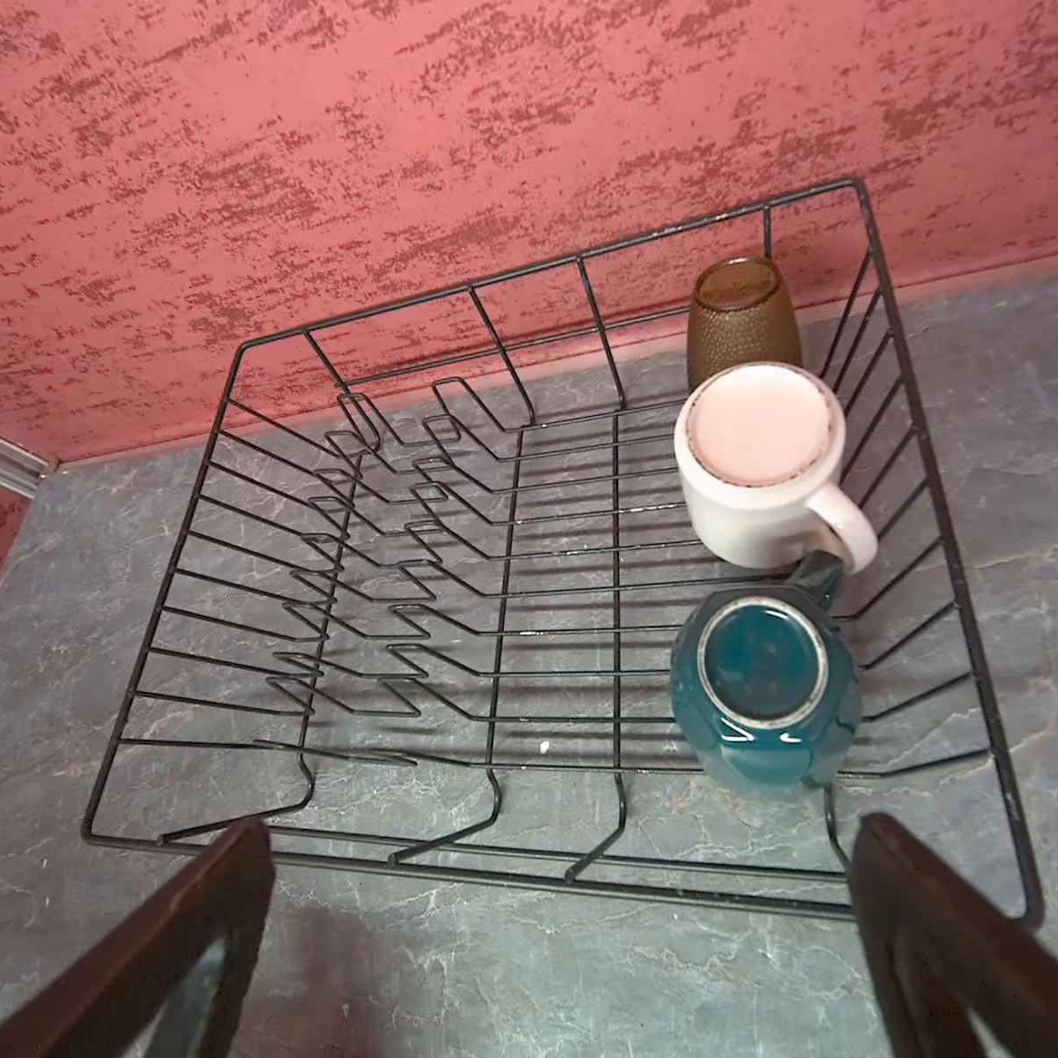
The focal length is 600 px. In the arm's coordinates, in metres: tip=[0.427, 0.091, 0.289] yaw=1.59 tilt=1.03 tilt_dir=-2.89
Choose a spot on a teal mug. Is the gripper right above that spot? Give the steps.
Teal mug: pixel (762, 687)
Where the gripper would land: (725, 867)
Error right in the picture ≈ 0.034 m
Error up in the picture ≈ 0.054 m
Picture right, in the arm's axes = (cos(yaw), sin(yaw)) = (cos(1.59), sin(1.59)) = (-0.019, 1.000)
Picture up, in the arm's axes = (-sin(yaw), cos(yaw)) = (-1.000, -0.019)
Move = error right * picture right + error up * picture up = 0.034 * (-0.019, 1.000) + 0.054 * (-1.000, -0.019) = (-0.055, 0.033) m
New position = tip + move = (0.427, 0.091) + (-0.055, 0.033) = (0.372, 0.124) m
Distance to move = sqrt((-0.055)^2 + 0.033^2) = 0.064 m
Lined up (within 0.02 m)? 0.064 >= 0.02, so no
